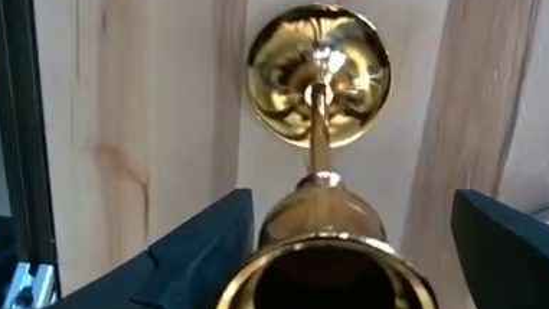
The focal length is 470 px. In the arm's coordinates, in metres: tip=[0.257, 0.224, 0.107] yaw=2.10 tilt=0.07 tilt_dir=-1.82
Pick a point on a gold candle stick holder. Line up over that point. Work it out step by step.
Gold candle stick holder: pixel (320, 191)
Going straight down, the gripper lands at: (362, 205)
Gap right in the image ~ -0.009 m
Gap up in the image ~ 0.016 m
Image right, in the arm's axes = (cos(yaw), sin(yaw)) = (cos(2.10), sin(2.10)) = (-0.505, 0.863)
Image up, in the arm's axes = (-sin(yaw), cos(yaw)) = (-0.863, -0.505)
Move = gap right * image right + gap up * image up = -0.009 * (-0.505, 0.863) + 0.016 * (-0.863, -0.505) = (-0.009, -0.016) m
New position = tip + move = (0.257, 0.224) + (-0.009, -0.016) = (0.248, 0.208) m
Distance to move = sqrt((-0.009)**2 + (-0.016)**2) = 0.018 m
Lined up before moving (within 0.02 m)? 0.018 < 0.02, so yes
